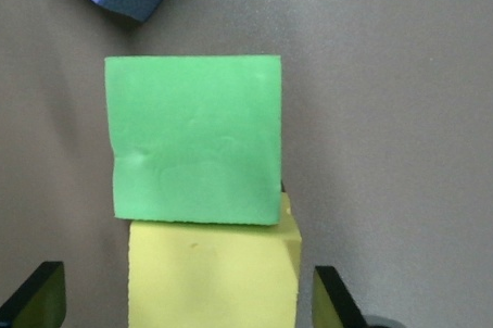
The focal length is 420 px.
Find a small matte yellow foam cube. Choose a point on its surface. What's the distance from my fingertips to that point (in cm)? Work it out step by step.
Where the fingertips would meet: at (189, 286), depth ≈ 16.4 cm
Small matte yellow foam cube: at (211, 286), depth ≈ 15.5 cm
Forward = object depth - fingertip depth = 15.5 - 16.4 = -0.9 cm
Right of the fingertips ≈ 0.8 cm
Down from the fingertips ≈ -0.4 cm
Straight-line distance = √(forward² + right² + down²) = √((-0.9)² + 0.8² + (-0.4)²) = 1.3 cm
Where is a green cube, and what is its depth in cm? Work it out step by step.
Position in the image: (194, 122)
Edge pixels: (111, 140), (280, 140)
Apparent size = 280 - 111 = 169 px
True size ≈ 5.9 cm
Distance = focal length × true size / apparent size = 420 × 5.9 / 169 = 14.7 cm
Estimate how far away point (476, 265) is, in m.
0.204
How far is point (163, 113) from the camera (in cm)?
14.6
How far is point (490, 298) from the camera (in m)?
0.205
